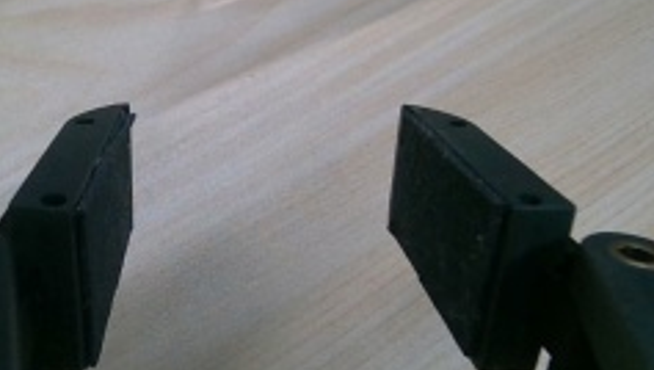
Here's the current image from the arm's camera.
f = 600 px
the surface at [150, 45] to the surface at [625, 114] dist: 13.8 cm.
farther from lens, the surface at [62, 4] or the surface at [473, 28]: The surface at [473, 28].
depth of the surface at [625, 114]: 18.9 cm.
